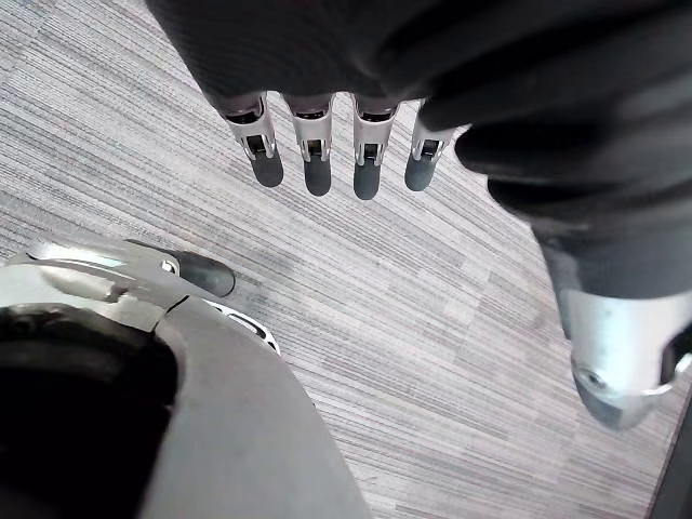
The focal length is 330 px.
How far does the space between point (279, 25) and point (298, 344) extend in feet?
1.881

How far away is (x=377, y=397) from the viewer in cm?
65.4

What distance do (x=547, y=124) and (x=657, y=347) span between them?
0.239 feet

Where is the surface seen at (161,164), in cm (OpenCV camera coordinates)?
(-30.0, -16.2, 51.2)

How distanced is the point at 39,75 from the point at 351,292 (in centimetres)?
57.0

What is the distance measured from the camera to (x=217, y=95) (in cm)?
9.1

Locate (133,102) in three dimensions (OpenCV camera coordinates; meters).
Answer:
(-0.334, -0.252, 0.497)

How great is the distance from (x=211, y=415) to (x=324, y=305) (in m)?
0.516

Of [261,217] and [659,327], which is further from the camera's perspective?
[261,217]

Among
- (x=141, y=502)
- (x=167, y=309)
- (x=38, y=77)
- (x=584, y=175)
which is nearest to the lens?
(x=584, y=175)

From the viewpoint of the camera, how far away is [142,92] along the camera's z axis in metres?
0.500

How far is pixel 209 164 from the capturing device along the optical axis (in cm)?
53.5

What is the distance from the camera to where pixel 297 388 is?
0.155m

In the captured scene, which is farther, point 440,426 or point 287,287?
point 440,426

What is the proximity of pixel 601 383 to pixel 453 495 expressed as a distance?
0.765m

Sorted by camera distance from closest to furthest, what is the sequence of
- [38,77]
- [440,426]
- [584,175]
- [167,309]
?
[584,175] → [167,309] → [38,77] → [440,426]

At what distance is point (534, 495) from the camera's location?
0.788 meters

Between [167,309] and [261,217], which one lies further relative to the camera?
[261,217]

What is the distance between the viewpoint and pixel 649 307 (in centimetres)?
8.1

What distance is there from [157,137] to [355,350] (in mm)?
490

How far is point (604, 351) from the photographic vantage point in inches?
3.85

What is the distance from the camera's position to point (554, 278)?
0.309 ft

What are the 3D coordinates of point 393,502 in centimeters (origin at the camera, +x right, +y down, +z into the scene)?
(7.6, 47.1, 66.8)
